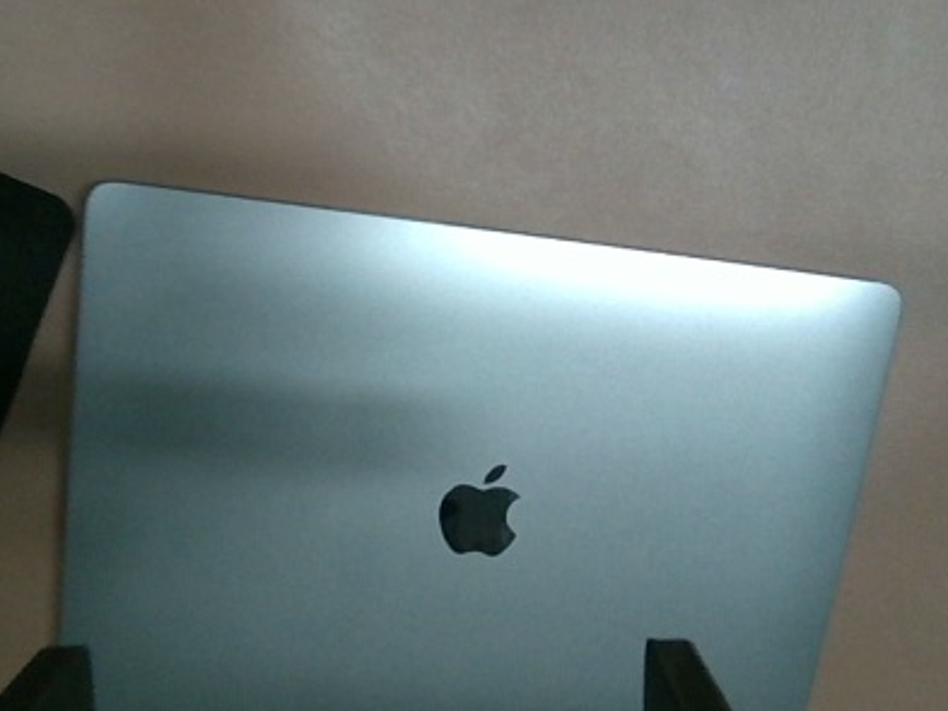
The distance from the fingertips to the laptop is 7.4 inches.
